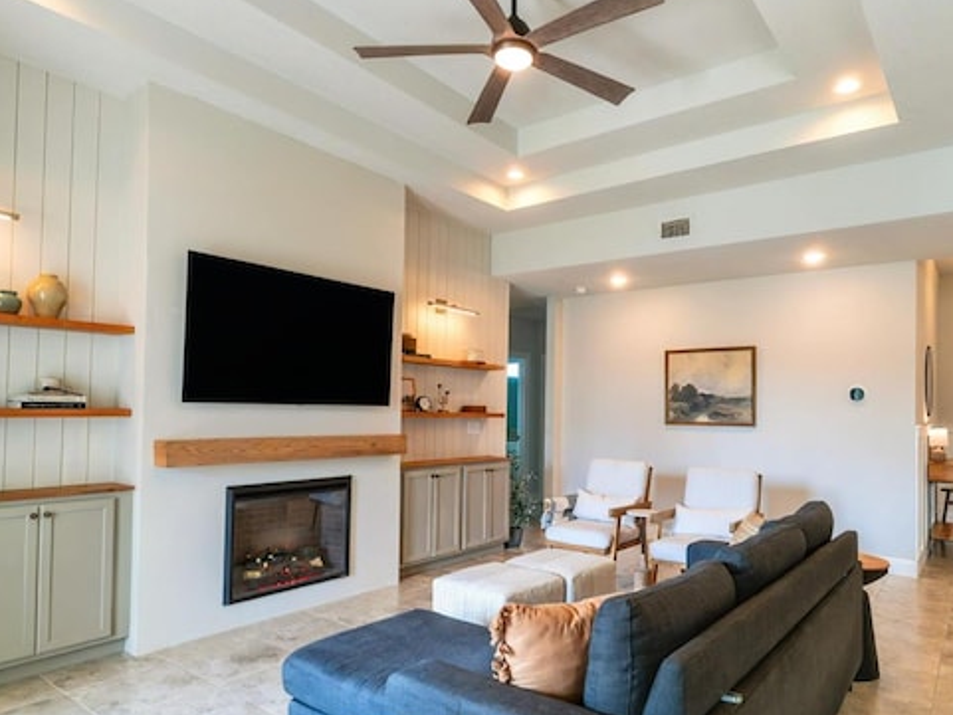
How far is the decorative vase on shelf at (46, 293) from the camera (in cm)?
316.6
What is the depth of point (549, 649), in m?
1.707
